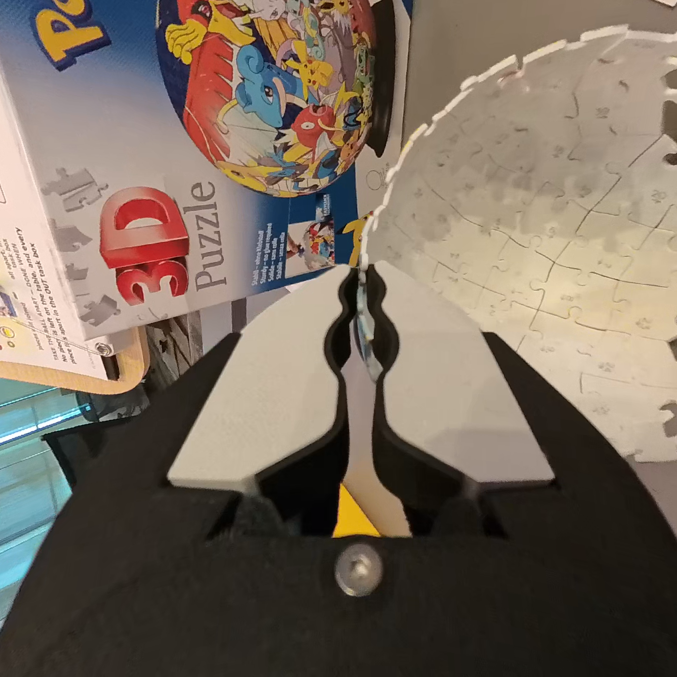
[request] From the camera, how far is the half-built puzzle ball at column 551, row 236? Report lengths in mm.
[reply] Around 162 mm.
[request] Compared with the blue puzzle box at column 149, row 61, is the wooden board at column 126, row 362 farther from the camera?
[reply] yes
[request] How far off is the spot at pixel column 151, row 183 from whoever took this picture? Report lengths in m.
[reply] The spot at pixel column 151, row 183 sits about 0.165 m away.
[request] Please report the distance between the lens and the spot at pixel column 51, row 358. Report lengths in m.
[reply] The spot at pixel column 51, row 358 sits about 0.332 m away.
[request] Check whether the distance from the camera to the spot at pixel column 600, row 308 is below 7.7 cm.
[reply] no
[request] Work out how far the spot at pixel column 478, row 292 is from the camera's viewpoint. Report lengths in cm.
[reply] About 17.7 cm from the camera.
